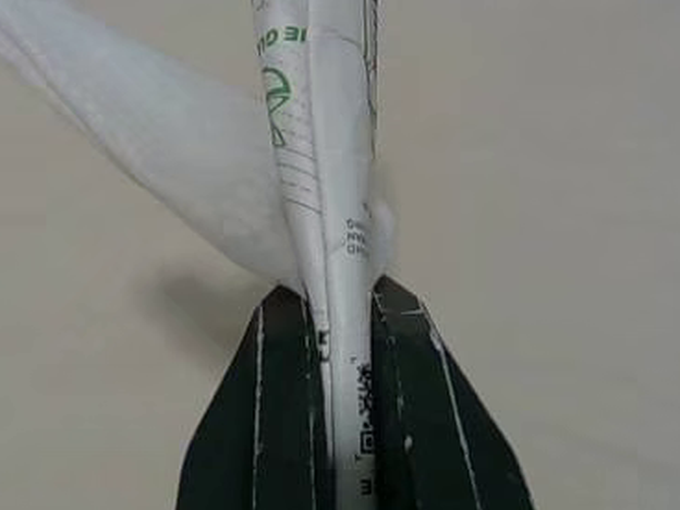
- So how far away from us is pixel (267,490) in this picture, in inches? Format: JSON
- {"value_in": 2.6}
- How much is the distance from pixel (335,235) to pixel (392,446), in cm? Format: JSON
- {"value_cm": 2.7}
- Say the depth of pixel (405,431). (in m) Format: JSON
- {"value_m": 0.073}
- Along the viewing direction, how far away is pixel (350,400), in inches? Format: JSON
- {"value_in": 3.2}
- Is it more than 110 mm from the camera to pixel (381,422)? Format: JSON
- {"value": false}
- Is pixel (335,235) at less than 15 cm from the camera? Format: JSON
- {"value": true}
